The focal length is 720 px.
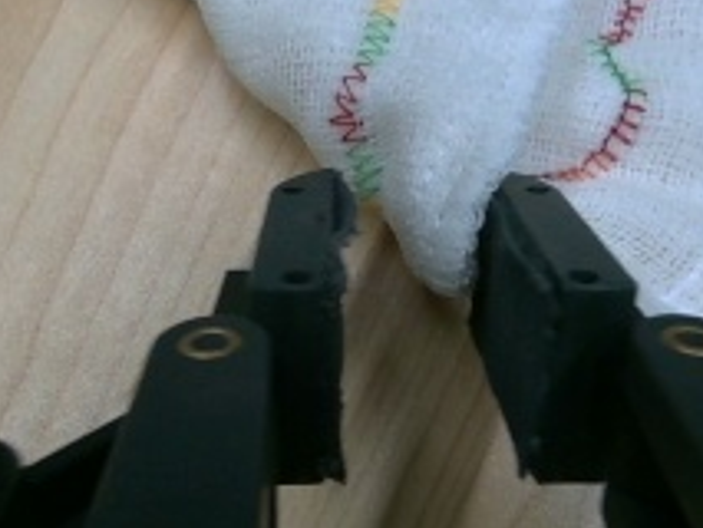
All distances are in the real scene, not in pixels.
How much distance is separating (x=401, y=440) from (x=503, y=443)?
1.5 cm

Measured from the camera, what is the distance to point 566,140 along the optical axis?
0.106 meters

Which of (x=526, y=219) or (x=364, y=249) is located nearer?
(x=526, y=219)

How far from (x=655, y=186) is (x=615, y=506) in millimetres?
50

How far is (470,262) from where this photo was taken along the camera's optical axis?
9.7 centimetres

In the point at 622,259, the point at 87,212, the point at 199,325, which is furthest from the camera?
the point at 87,212

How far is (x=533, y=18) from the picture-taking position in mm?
106

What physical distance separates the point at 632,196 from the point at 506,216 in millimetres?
25

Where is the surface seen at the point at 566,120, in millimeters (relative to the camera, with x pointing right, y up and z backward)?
(32, 22, -106)

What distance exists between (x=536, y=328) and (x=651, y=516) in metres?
0.022

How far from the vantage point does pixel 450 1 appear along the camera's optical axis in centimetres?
10.5

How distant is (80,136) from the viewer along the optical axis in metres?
0.126

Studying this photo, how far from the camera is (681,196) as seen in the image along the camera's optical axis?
0.340 ft

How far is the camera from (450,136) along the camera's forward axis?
0.320 ft

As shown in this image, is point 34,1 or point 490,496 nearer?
point 490,496

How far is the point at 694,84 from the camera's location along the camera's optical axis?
0.357 feet

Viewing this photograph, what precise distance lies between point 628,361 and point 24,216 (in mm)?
98

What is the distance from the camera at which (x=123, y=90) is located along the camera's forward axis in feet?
0.424

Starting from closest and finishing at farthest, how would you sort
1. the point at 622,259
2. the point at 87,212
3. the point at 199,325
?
the point at 199,325 < the point at 622,259 < the point at 87,212

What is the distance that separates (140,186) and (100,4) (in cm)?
4.1

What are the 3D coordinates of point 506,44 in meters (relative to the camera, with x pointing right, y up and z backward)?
(0.023, 0.032, -0.104)

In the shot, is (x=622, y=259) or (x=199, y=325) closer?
(x=199, y=325)

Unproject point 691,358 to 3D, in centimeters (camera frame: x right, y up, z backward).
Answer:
(3.3, -0.9, -6.9)
